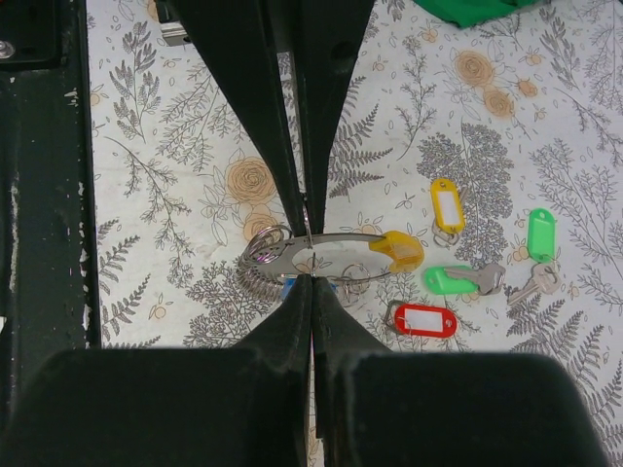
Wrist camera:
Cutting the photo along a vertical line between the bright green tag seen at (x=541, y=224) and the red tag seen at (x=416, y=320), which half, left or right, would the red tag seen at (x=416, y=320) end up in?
left

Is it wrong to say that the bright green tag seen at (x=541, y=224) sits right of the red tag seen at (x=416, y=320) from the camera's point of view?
no

